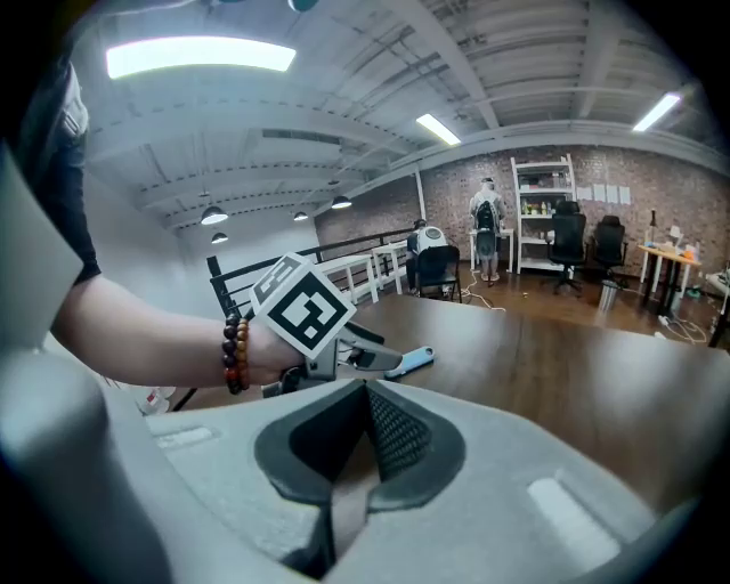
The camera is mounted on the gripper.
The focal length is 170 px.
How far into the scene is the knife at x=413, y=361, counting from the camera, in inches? The knife at x=413, y=361 appears at a camera distance of 12.0 inches.
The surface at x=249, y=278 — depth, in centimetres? The range from the camera to the surface at x=249, y=278 is 483.9 centimetres.
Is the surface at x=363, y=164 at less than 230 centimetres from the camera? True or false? False.
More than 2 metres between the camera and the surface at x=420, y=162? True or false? True.
